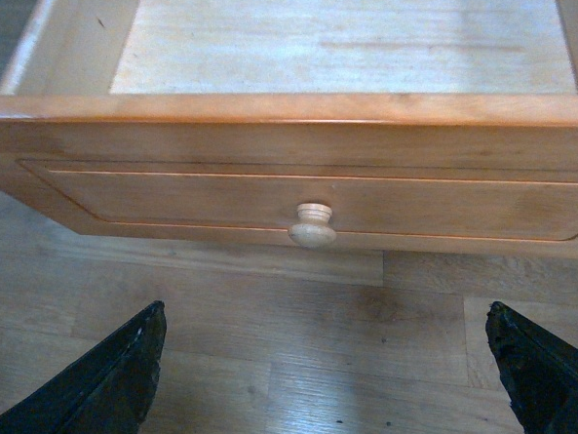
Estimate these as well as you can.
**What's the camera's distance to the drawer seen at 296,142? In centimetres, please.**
Around 15.2 centimetres

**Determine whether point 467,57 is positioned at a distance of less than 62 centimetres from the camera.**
Yes

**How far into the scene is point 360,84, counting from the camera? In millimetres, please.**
Around 276 millimetres

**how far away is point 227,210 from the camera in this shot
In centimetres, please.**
Around 21.9 centimetres

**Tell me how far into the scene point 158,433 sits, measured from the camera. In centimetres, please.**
Around 46.8 centimetres

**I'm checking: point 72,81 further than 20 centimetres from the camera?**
Yes

